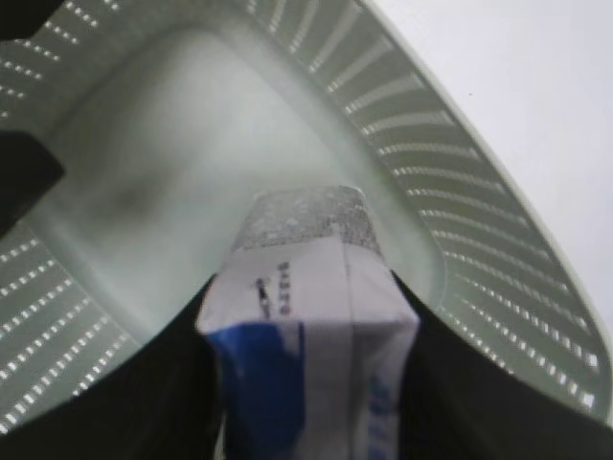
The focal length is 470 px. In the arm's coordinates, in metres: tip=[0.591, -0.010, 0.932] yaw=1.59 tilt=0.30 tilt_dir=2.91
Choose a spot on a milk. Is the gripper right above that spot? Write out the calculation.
Milk: at (306, 325)
Going straight down, the gripper lands at: (304, 311)
Error right in the picture ~ -0.003 m
Error up in the picture ~ 0.011 m, ignoring height (the point only appears below the landing spot because of the viewpoint)
Picture right, in the arm's axes = (cos(yaw), sin(yaw)) = (cos(1.59), sin(1.59)) = (-0.019, 1.000)
Picture up, in the arm's axes = (-sin(yaw), cos(yaw)) = (-1.000, -0.019)
Move = error right * picture right + error up * picture up = -0.003 * (-0.019, 1.000) + 0.011 * (-1.000, -0.019) = (-0.011, -0.003) m
Target = tip + move = (0.591, -0.010) + (-0.011, -0.003) = (0.580, -0.013) m
Distance to move = sqrt((-0.011)**2 + (-0.003)**2) = 0.011 m
Lined up (within 0.02 m)? 0.011 < 0.02, so yes
